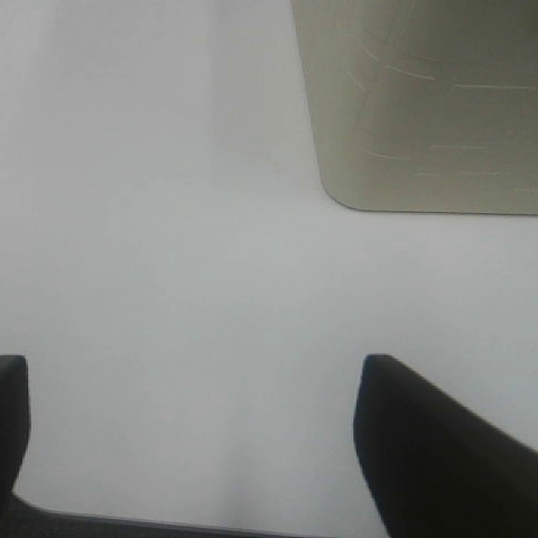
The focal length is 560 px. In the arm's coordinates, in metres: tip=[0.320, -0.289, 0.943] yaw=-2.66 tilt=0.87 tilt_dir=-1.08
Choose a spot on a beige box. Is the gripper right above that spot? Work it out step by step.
Beige box: pixel (428, 102)
Spot straight below the gripper: (185, 500)
Offset right in the image ≈ 0.143 m
Offset up in the image ≈ 0.209 m
Image right, in the arm's axes = (cos(yaw), sin(yaw)) = (cos(-2.66), sin(-2.66)) = (-0.886, -0.463)
Image up, in the arm's axes = (-sin(yaw), cos(yaw)) = (0.463, -0.886)
Move = offset right · image right + offset up · image up = 0.143 · (-0.886, -0.463) + 0.209 · (0.463, -0.886) = (-0.030, -0.251) m
New position = tip + move = (0.320, -0.289) + (-0.030, -0.251) = (0.290, -0.540) m
Length of the move = √((-0.030)² + (-0.251)²) = 0.253 m
Lined up (within 0.02 m)? 0.253 ≥ 0.02, so no
